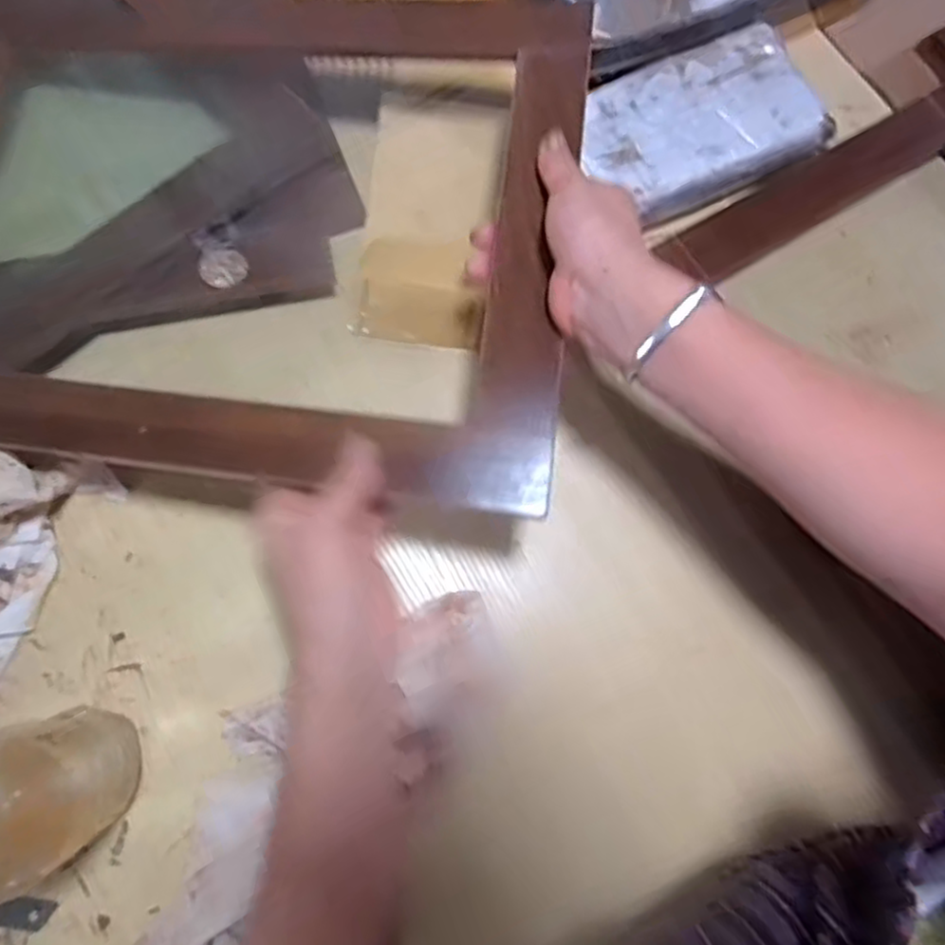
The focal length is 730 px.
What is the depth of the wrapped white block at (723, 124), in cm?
57.0
